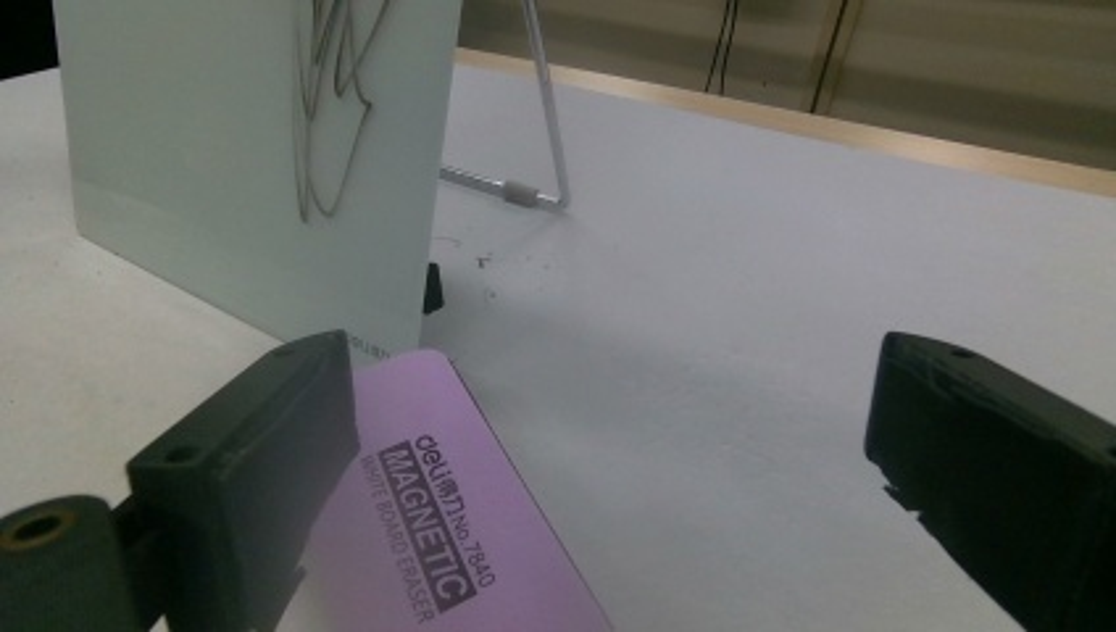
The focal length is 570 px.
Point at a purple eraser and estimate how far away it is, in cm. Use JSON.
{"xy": [435, 556], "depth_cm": 12.7}
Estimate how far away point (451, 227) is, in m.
0.29
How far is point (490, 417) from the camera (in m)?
0.19
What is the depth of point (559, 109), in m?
0.41
